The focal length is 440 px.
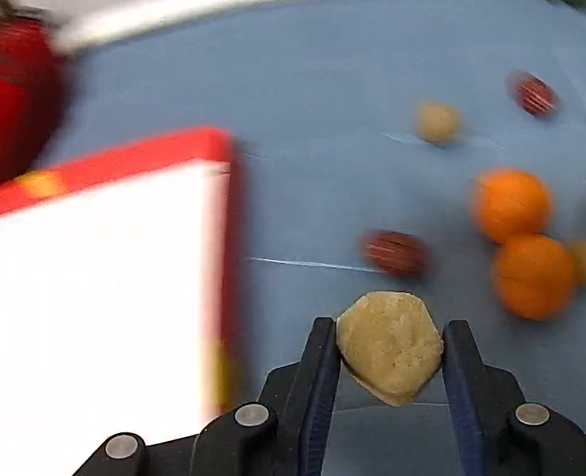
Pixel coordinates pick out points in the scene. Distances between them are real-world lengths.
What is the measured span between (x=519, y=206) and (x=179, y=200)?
0.570 ft

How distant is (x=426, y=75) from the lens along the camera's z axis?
0.845 ft

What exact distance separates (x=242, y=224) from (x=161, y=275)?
0.049 m

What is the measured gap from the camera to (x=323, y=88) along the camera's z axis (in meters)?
0.266

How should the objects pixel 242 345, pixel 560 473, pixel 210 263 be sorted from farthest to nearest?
pixel 210 263 > pixel 242 345 > pixel 560 473

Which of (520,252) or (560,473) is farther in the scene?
(520,252)

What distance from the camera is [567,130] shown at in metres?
0.213

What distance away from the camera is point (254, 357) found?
18.1 cm

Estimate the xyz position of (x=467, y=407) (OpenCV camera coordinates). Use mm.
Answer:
(35, 36, 81)

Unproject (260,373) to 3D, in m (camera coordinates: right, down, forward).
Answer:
(-0.015, 0.056, 0.177)

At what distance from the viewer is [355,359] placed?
0.110 m

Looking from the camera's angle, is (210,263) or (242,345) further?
(210,263)

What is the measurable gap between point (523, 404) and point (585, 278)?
120mm

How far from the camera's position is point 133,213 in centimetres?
23.9

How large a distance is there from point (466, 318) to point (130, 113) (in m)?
0.259

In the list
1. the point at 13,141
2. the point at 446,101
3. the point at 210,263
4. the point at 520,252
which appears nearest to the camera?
the point at 520,252

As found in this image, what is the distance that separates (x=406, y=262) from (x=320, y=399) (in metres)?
0.103

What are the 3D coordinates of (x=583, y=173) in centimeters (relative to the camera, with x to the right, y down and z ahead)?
(15.4, -3.4, 19.6)

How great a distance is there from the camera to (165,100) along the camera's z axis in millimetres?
293

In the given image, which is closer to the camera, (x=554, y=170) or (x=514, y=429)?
(x=514, y=429)

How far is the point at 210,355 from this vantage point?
0.178 metres

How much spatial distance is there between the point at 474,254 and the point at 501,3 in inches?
9.64

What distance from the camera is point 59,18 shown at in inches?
15.73
